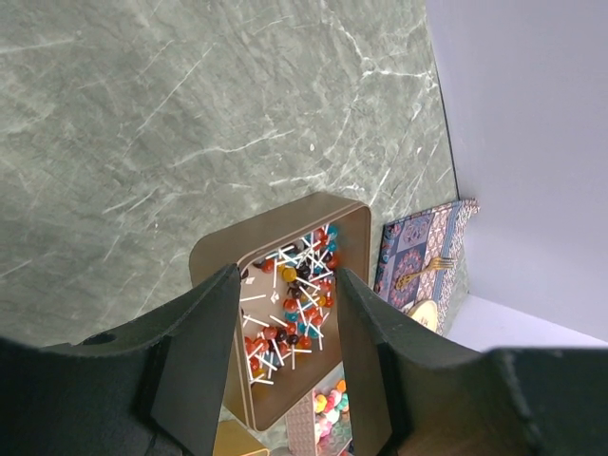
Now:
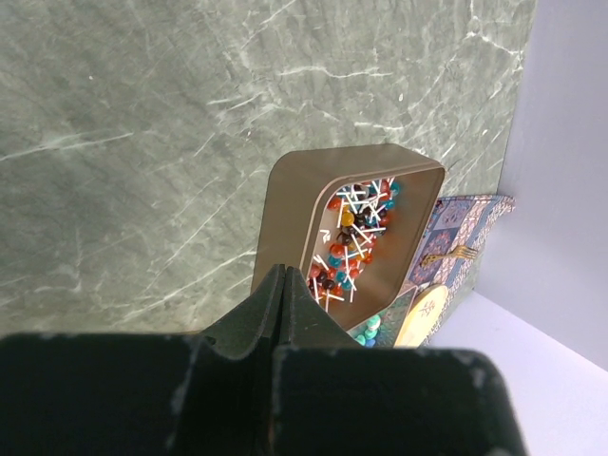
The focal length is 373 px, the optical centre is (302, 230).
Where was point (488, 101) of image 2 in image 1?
[411, 122]
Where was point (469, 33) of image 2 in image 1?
[365, 73]
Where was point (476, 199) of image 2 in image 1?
[434, 212]
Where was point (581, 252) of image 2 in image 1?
[553, 236]
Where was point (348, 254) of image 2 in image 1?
[301, 306]
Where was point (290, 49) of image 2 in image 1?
[175, 142]
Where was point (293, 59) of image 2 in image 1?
[181, 149]
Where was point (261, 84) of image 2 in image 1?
[155, 179]
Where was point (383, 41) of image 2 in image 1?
[273, 106]
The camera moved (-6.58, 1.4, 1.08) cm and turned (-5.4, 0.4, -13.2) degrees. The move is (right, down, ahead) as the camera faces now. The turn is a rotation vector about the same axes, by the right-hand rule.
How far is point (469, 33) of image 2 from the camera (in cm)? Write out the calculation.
Same point in image 1: (365, 73)
Lens distortion: small
Without the rotation = (365, 73) rotated by (5.4, -0.4, 13.2) degrees = (405, 50)
Shift in x = 405 − 469 = -64 px
Pixels from centre = 405 − 302 = 103 px
Depth = (focal length × move right − pixels from centre × move ahead) / shift = (373 × (-6.58) − 103 × 1.08) / (-64) = (-2454.34 − 111.24) / (-64) = -2565.58 / (-64) = 40.1 cm
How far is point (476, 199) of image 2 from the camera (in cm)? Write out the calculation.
Same point in image 1: (434, 212)
Lens distortion: small
Without the rotation = (434, 212) rotated by (5.4, -0.4, 13.2) degrees = (436, 207)
Shift in x = 436 − 476 = -40 px
Pixels from centre = 436 − 302 = 134 px
Depth = (focal length × move right − pixels from centre × move ahead) / shift = (373 × (-6.58) − 134 × 1.08) / (-40) = (-2454.34 − 144.72) / (-40) = -2599.06 / (-40) = 65.0 cm
